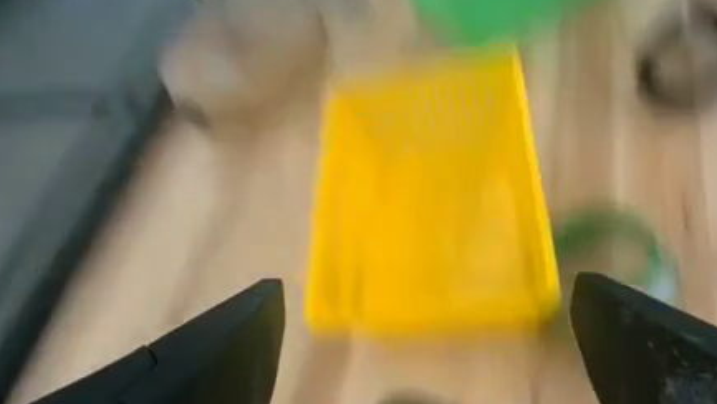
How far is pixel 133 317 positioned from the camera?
35.8cm

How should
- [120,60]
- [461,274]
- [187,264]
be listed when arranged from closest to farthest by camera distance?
1. [461,274]
2. [187,264]
3. [120,60]

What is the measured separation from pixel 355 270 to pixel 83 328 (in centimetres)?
20.5

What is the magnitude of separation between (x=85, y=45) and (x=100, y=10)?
0.259 m

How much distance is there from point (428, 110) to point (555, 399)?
175 mm

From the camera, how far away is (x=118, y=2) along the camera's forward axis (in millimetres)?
2676

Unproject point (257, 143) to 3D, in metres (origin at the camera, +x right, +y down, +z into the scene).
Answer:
(-0.075, -0.044, 0.410)

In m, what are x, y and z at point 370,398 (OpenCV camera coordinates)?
(0.006, 0.100, 0.272)

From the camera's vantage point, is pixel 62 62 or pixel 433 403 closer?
pixel 433 403

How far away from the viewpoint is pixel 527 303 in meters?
0.212

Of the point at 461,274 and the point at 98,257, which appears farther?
the point at 98,257

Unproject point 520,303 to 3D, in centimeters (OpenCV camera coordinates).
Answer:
(6.6, 4.1, 21.3)

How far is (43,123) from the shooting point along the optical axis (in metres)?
2.280

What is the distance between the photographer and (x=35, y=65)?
2582 mm

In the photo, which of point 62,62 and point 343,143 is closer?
point 343,143

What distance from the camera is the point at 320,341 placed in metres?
0.299

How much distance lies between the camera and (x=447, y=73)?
30.4cm

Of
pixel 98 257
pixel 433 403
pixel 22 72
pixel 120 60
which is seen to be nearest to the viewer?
pixel 433 403

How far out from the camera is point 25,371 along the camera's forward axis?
0.364m

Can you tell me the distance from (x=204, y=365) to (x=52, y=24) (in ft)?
10.632

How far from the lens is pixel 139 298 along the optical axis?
0.365 m

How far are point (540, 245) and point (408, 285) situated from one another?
92mm

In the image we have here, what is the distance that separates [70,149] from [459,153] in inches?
83.79
